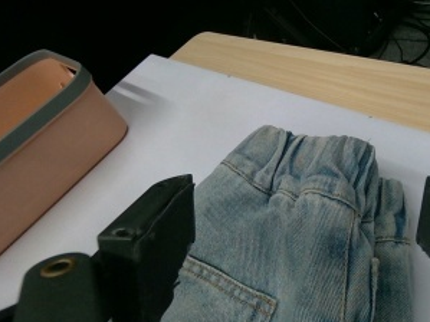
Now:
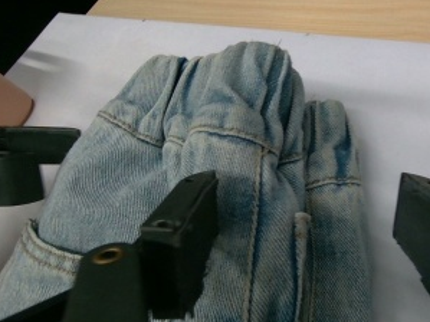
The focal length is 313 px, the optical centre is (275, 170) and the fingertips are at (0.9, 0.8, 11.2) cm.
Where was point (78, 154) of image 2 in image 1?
[208, 190]
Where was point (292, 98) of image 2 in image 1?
[371, 177]
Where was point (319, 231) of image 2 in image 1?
[379, 273]
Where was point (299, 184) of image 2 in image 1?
[372, 238]
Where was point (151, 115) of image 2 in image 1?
[265, 171]
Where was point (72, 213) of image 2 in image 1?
[204, 232]
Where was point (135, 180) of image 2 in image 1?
[248, 215]
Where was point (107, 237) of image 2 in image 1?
[228, 254]
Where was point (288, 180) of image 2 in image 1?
[364, 234]
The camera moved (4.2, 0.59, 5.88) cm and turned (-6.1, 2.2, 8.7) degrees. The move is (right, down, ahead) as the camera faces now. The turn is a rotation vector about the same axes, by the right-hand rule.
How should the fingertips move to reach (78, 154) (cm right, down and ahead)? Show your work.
Same point in image 1: (208, 190)
Lens distortion: small
Corrected for the turn = (208, 190) rotated by (6.1, -2.2, -8.7) degrees = (197, 168)
Shift in x = 197 − 78 = 119 px
Pixels from centre = 197 − 275 = -78 px
Depth = (focal length × move right − pixels from centre × move ahead) / shift = (313 × 4.2 − (-78) × 5.88) / 119 = (1314.6 − (-458.64)) / 119 = 1773.24 / 119 = 14.9 cm
Right of the camera = (x − centre x) × depth / focal length = (78 − 275) × 14.9 / 313 = -9.4 cm
Down from the camera = (y − centre y) × depth / focal length = (154 − 170) × 14.9 / 313 = -0.8 cm
From the fingertips = (right, down, depth) − fingertips = (-9.4, -0.8, 14.9) − (0.9, 0.8, 11.2) = (-10.3, -1.6, 3.7) cm
If I closed now, would that point be between the fingertips? no
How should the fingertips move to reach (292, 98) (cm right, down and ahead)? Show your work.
Same point in image 1: (371, 177)
Lens distortion: small
Corrected for the turn = (371, 177) rotated by (6.1, -2.2, -8.7) degrees = (356, 130)
Shift in x = 356 − 292 = 64 px
Pixels from centre = 356 − 275 = 81 px
Depth = (focal length × move right − pixels from centre × move ahead) / shift = (313 × 4.2 − 81 × 5.88) / 64 = (1314.6 − 476.28) / 64 = 838.32 / 64 = 13.1 cm
Right of the camera = (x − centre x) × depth / focal length = (292 − 275) × 13.1 / 313 = 0.7 cm
Down from the camera = (y − centre y) × depth / focal length = (98 − 170) × 13.1 / 313 = -3.0 cm
From the fingertips = (right, down, depth) − fingertips = (0.7, -3.0, 13.1) − (0.9, 0.8, 11.2) = (-0.2, -3.8, 1.9) cm
If I closed now, would that point be between the fingertips? no
